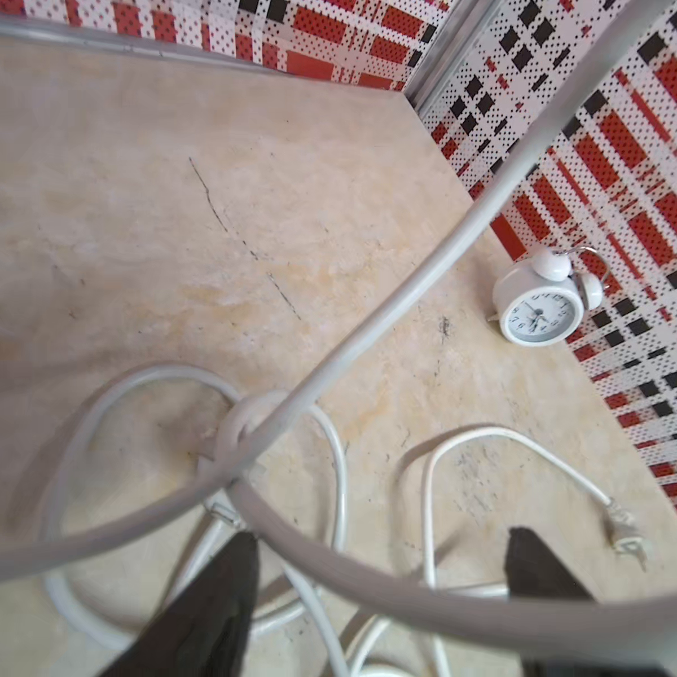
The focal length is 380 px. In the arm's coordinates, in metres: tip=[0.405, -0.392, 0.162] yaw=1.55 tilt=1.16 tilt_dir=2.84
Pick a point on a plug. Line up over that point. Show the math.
Plug: pixel (625, 537)
Spot straight below the gripper: (230, 584)
Offset right in the picture ~ 0.360 m
Offset up in the picture ~ 0.045 m
Picture right, in the arm's axes = (cos(yaw), sin(yaw)) = (cos(1.55), sin(1.55)) = (0.021, 1.000)
Picture up, in the arm's axes = (-sin(yaw), cos(yaw)) = (-1.000, 0.021)
Move = offset right * picture right + offset up * picture up = 0.360 * (0.021, 1.000) + 0.045 * (-1.000, 0.021) = (-0.037, 0.361) m
Goal = tip + move = (0.405, -0.392) + (-0.037, 0.361) = (0.368, -0.031) m
Distance to move = sqrt((-0.037)**2 + 0.361**2) = 0.363 m
Lined up before moving (within 0.02 m)? 0.363 >= 0.02, so no
